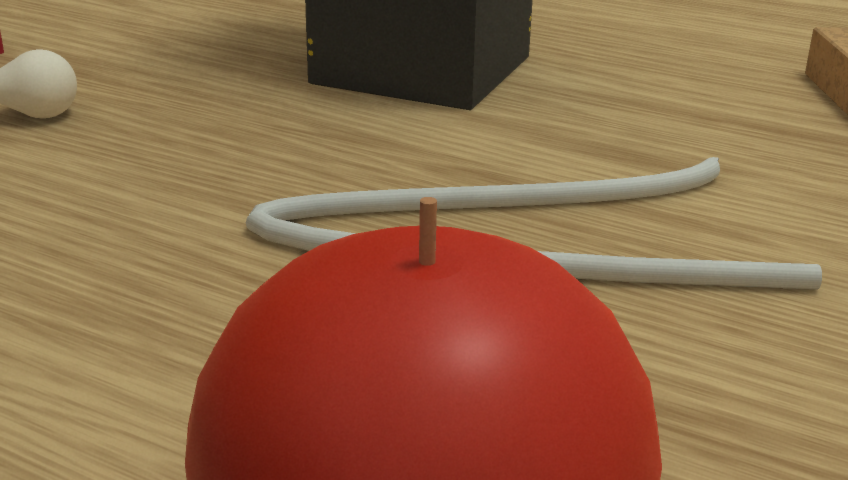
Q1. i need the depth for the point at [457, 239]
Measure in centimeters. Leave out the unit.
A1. 17.2

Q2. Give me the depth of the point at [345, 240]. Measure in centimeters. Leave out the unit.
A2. 17.6

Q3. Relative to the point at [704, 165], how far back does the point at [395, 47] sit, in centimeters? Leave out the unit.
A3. 5.9

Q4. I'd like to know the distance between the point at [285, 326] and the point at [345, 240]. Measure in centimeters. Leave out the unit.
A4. 2.3

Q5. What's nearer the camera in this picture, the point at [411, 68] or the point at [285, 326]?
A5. point at [285, 326]

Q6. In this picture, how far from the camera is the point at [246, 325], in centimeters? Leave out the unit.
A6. 16.5

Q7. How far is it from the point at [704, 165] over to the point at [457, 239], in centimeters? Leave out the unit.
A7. 20.5

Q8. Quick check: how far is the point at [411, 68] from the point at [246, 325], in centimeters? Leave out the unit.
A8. 26.5

